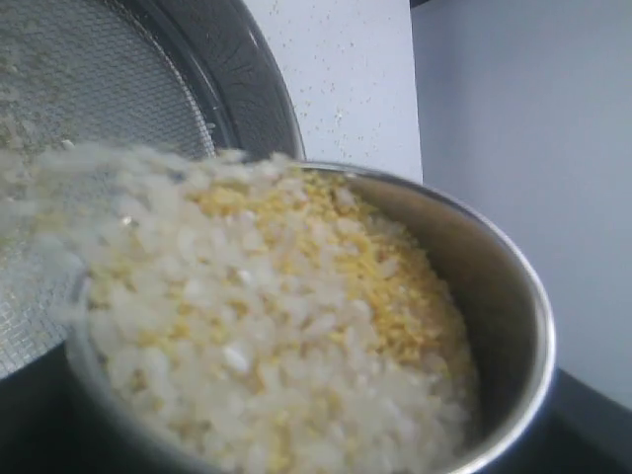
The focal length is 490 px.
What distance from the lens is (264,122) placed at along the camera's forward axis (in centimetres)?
25.2

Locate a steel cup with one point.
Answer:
(513, 326)

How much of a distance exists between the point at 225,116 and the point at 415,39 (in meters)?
0.89

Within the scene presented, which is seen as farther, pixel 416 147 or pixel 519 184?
pixel 519 184

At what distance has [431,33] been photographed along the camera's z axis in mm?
1025

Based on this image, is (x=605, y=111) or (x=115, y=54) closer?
(x=115, y=54)

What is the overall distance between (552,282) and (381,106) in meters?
0.51

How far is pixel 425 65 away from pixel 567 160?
1.166ft

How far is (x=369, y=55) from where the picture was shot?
0.46m

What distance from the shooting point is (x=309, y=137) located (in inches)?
13.82

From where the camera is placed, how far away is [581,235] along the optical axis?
778 mm

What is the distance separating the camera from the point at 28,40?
0.20 meters

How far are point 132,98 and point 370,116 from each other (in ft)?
0.80

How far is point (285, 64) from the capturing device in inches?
13.63

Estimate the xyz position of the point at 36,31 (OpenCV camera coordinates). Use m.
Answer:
(-0.113, -0.075, 0.199)

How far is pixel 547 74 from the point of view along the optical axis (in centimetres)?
86.3

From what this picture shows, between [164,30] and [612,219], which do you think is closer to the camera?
[164,30]

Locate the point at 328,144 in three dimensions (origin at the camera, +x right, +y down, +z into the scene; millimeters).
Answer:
(10, -54, 368)
